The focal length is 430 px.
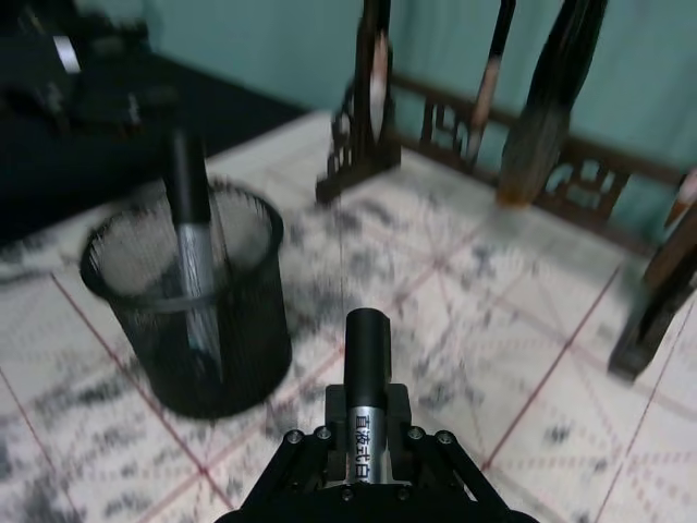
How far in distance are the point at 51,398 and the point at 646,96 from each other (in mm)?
440

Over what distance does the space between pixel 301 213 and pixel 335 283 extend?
90 millimetres

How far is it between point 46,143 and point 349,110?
1.103 ft

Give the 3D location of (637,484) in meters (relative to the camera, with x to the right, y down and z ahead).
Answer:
(0.142, 0.108, 0.207)

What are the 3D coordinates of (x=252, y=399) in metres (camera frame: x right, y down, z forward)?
(-0.050, 0.074, 0.231)

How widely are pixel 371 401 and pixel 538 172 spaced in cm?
17.4

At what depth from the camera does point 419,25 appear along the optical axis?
39.5 cm

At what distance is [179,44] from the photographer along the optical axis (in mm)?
642

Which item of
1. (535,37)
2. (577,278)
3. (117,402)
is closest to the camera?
(117,402)

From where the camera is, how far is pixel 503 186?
10.63 inches

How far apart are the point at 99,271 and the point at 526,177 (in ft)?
0.761

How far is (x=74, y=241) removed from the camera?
0.339m

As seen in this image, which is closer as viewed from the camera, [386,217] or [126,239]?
[126,239]

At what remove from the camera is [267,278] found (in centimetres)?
19.7

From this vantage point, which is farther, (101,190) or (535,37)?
(101,190)

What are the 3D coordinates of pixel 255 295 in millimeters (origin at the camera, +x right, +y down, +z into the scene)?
(-40, 15, 192)

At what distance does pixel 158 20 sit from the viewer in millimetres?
642

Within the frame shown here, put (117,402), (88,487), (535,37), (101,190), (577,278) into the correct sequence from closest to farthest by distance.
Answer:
1. (88,487)
2. (117,402)
3. (577,278)
4. (535,37)
5. (101,190)

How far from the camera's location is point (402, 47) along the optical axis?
1.368 feet

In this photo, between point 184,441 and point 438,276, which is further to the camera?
point 438,276

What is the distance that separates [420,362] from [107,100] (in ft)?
0.819

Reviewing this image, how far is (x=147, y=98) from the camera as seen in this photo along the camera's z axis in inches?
10.59

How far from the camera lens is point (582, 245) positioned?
1.093 feet
